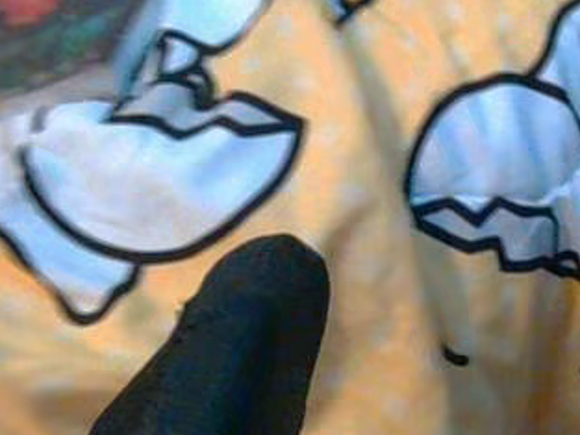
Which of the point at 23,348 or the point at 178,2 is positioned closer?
the point at 23,348

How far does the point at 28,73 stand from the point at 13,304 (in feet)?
0.456

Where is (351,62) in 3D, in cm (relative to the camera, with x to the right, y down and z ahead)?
(2.8, -7.0, 34.3)

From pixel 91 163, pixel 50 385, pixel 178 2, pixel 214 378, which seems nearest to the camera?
pixel 214 378

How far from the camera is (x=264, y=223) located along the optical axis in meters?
0.309

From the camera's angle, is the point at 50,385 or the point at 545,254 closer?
the point at 50,385

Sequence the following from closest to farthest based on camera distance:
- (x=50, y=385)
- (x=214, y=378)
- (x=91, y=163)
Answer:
(x=214, y=378) → (x=50, y=385) → (x=91, y=163)

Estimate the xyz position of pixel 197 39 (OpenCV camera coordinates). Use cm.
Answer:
(-4.2, -8.3, 36.3)

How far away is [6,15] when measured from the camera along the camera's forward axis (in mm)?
469

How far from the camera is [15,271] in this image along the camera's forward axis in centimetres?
32.4

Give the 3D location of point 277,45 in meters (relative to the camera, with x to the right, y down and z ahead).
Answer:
(-0.005, -0.078, 0.346)

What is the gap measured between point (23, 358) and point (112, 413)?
249 mm

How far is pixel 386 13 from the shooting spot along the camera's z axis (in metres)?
0.368

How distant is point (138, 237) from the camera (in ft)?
1.046

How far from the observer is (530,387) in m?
0.365

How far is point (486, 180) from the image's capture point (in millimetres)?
334

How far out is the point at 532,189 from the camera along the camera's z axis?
0.337 metres

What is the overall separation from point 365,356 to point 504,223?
9.0 cm

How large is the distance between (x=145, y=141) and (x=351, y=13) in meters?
0.117

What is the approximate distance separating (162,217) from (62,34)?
0.154 m

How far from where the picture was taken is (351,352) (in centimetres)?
30.9

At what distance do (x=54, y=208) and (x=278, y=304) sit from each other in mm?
265

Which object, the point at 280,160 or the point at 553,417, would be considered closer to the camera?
the point at 280,160
